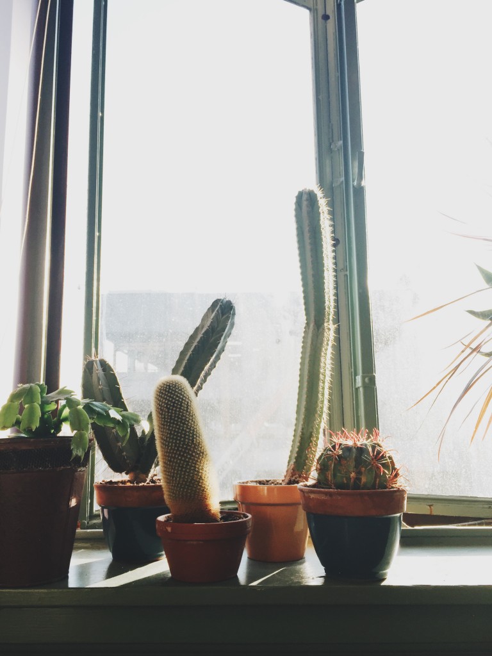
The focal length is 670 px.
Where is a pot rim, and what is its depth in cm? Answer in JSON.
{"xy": [353, 501], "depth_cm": 79.2}
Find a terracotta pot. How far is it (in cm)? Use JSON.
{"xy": [354, 529], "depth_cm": 79.1}
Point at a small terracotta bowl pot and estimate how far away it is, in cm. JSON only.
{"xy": [204, 547], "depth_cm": 79.1}
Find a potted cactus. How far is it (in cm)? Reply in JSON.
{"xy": [312, 385], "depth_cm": 91.3}
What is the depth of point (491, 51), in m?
1.149
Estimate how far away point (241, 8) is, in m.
1.248
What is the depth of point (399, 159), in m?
1.160
